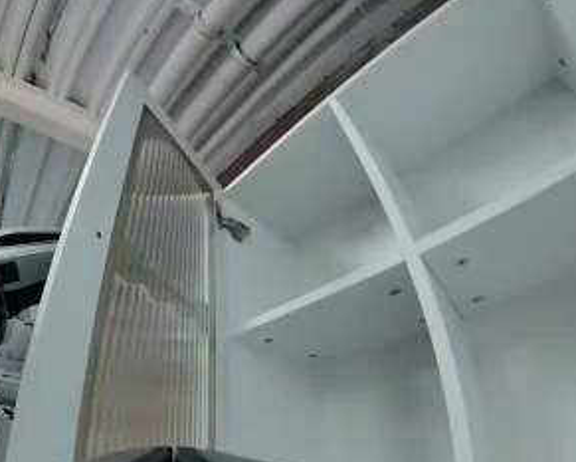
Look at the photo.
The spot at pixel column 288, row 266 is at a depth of 66.8 cm.
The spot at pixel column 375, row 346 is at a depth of 50.6 cm.
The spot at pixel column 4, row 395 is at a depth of 170.7 cm.
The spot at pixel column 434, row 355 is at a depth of 45.1 cm.
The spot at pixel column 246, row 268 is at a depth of 53.5 cm.
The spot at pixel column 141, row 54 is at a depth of 118.2 cm.
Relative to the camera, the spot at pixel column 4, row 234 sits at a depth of 20.4 cm.
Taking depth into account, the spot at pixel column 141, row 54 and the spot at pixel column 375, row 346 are 141.6 cm apart.
